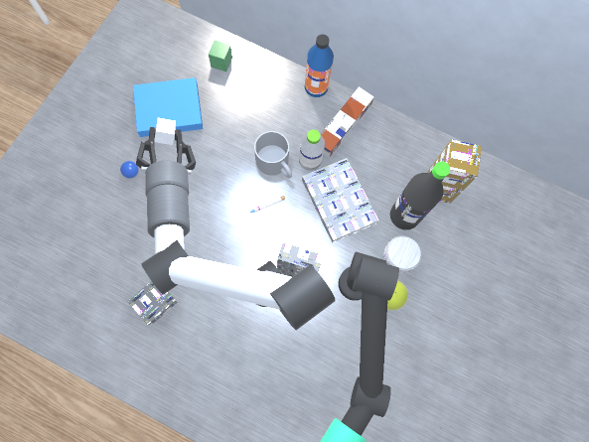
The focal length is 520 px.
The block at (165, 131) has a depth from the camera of 1.01 metres.
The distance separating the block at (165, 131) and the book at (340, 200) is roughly 0.45 metres.
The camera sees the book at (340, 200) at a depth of 1.25 metres.
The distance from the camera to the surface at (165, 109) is 1.31 metres.
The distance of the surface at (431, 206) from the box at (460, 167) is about 0.11 metres.
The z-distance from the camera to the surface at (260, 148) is 1.30 metres.
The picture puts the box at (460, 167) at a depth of 1.11 metres.
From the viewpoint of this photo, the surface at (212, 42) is 1.40 metres away.
